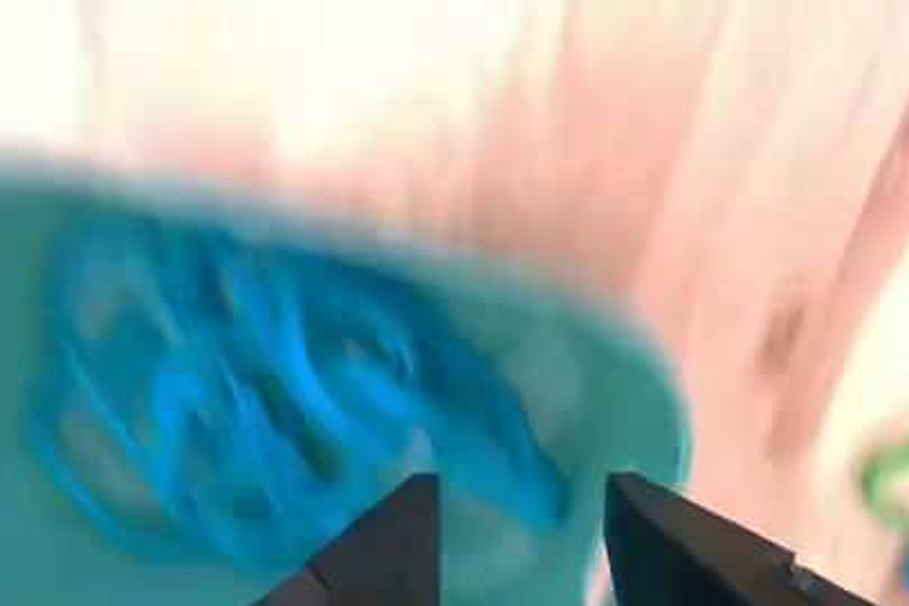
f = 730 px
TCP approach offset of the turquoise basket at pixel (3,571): 4.1 cm
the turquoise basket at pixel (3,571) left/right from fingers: Left by 11.1 cm
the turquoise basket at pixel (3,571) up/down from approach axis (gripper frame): Down by 3.8 cm
